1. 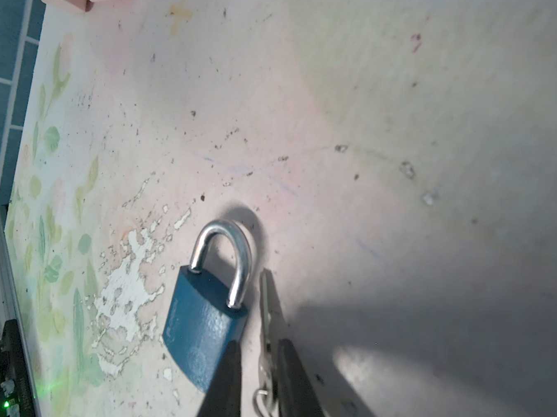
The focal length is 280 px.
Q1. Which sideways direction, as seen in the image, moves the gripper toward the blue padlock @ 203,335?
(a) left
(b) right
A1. (a)

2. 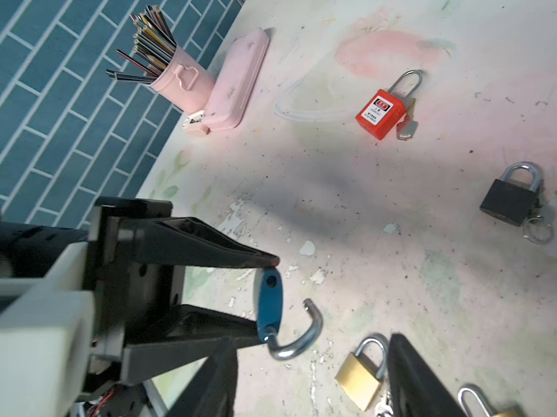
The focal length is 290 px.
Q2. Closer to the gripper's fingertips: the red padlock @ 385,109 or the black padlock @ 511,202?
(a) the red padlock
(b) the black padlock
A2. (b)

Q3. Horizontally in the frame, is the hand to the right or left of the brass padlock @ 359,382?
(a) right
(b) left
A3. (b)

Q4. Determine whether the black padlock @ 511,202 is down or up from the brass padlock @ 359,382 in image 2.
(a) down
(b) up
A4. (b)

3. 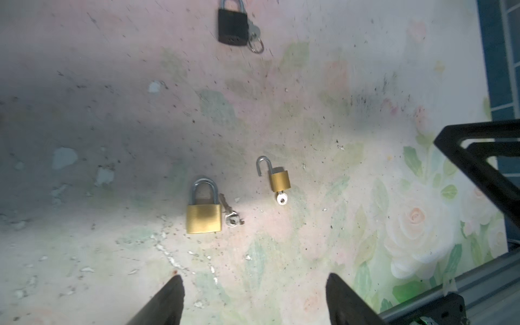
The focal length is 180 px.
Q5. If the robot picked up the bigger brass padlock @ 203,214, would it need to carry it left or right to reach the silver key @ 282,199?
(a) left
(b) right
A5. (b)

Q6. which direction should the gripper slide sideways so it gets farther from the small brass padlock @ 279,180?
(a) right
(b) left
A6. (b)

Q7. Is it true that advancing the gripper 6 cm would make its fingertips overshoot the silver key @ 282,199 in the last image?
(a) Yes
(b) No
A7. (b)

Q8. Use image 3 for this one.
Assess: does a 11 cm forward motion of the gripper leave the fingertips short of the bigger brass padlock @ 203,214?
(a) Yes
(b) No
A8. (b)

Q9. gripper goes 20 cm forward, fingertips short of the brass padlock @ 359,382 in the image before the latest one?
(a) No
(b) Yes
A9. (a)

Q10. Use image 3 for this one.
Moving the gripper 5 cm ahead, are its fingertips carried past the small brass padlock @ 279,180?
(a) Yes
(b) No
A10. (b)

